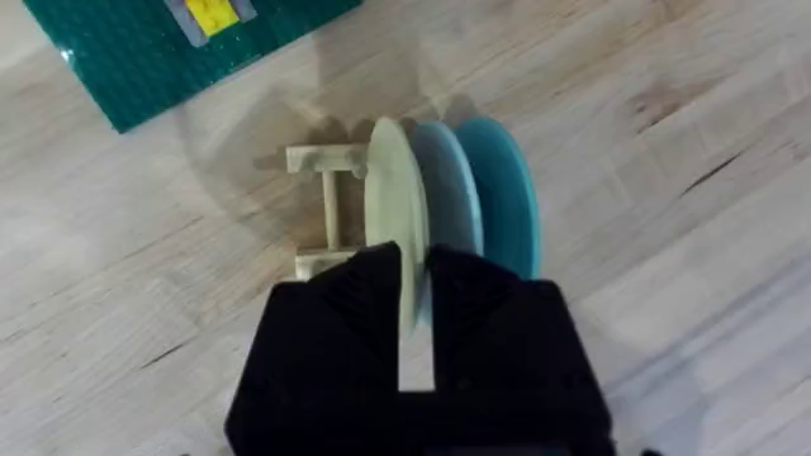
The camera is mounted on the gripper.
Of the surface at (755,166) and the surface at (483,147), the surface at (755,166) is lower.
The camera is 12 inches above the work surface.
